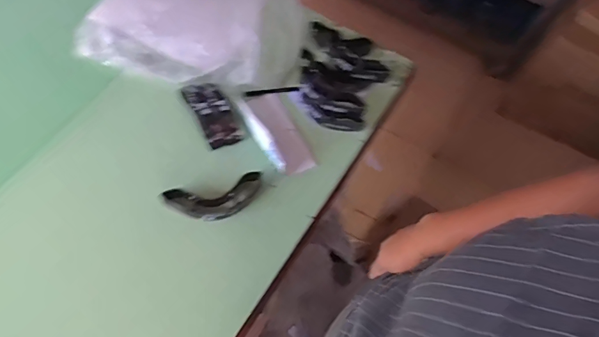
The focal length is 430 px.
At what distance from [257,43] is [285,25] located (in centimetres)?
17.3

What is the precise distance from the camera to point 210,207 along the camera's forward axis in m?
0.801

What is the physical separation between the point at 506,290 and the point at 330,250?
835 mm

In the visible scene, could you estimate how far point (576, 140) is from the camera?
5.913 feet

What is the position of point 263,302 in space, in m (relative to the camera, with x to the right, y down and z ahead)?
(-0.070, 0.255, 0.801)

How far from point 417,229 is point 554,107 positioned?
1.412 m

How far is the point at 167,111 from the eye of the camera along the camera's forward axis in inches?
35.53

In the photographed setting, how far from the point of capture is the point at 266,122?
881 mm

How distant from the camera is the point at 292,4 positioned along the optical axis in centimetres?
101.1

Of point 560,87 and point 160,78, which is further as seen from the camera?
point 560,87

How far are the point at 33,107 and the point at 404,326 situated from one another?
2.888 ft

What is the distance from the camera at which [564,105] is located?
5.557ft

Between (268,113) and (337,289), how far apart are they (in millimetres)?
432

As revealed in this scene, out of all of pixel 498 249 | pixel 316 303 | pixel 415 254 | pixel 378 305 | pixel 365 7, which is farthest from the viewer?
pixel 365 7

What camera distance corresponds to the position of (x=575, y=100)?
1.644 m

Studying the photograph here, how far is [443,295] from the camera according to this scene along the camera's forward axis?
270 millimetres

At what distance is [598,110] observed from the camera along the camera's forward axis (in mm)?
1624

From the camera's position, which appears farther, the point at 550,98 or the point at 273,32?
the point at 550,98

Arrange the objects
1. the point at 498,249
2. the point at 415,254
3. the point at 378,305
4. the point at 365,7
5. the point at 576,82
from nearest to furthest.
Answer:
the point at 498,249 < the point at 378,305 < the point at 415,254 < the point at 576,82 < the point at 365,7

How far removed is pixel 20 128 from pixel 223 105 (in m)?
0.419

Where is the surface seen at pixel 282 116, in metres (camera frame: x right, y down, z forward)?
(-0.039, -0.109, 0.917)

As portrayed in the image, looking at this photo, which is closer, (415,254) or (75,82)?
(415,254)

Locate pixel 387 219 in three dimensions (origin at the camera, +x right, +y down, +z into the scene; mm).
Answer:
(327, 196, 1654)
